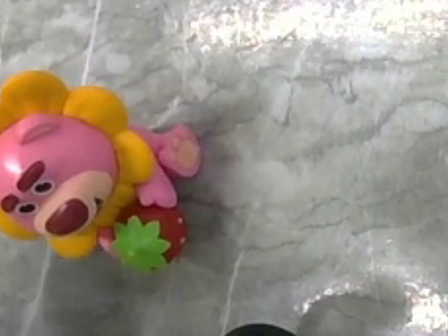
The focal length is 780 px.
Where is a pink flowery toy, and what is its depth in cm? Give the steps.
Position in the image: (52, 156)
Edge pixels: (48, 241), (92, 88)
Apparent size = √((92 - 48)² + (241 - 88)²) = 159 px
Real size ≈ 4.3 cm
Distance = focal length · real size / apparent size = 780 · 4.3 / 159 = 21.1 cm
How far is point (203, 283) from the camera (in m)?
0.243
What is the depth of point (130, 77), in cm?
24.2
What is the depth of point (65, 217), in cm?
20.6
